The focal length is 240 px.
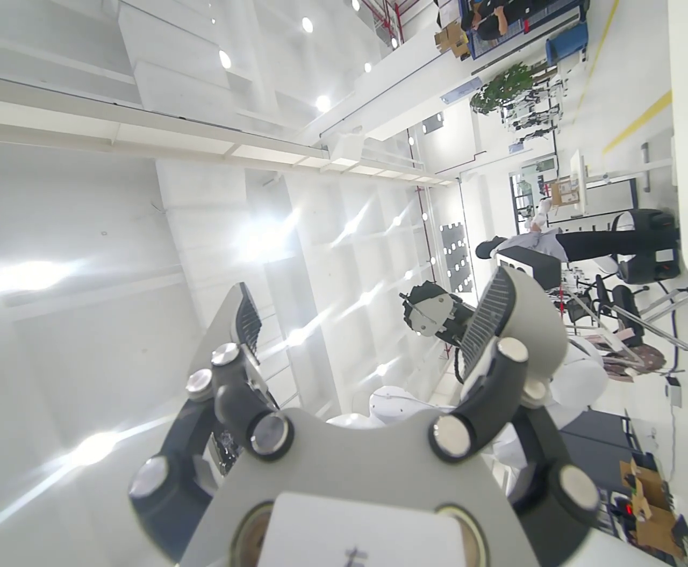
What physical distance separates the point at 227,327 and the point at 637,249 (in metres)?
2.676

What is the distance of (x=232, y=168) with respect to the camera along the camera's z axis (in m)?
3.033

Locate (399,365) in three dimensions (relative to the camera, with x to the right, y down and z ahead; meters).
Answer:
(0.902, 2.600, 6.163)

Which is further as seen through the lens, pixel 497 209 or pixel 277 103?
pixel 497 209

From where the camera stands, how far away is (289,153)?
331.2 cm

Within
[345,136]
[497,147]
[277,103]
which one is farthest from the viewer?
[497,147]

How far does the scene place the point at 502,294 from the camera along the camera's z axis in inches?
3.84

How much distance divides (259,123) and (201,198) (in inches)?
67.82

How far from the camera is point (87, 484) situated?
2.050m

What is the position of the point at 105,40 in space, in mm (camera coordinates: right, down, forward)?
(-2811, -2436, 2557)

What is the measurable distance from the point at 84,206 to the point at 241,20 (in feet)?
12.029

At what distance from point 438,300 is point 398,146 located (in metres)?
7.280

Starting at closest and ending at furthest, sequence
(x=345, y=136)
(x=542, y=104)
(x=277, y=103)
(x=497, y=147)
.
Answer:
(x=345, y=136) < (x=277, y=103) < (x=542, y=104) < (x=497, y=147)

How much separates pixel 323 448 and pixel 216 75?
3.927 m

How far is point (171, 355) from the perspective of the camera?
2.710 meters

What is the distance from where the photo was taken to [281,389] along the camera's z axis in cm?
365.6

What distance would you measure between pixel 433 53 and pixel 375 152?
2812 millimetres

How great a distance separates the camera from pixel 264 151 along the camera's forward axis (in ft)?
9.769

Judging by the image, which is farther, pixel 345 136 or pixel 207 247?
pixel 345 136

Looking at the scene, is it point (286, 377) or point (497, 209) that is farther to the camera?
point (497, 209)

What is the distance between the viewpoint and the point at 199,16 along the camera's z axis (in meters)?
2.733

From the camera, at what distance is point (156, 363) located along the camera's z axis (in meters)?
2.594

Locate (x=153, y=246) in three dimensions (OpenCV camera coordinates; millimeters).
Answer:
(-2382, -216, 2707)
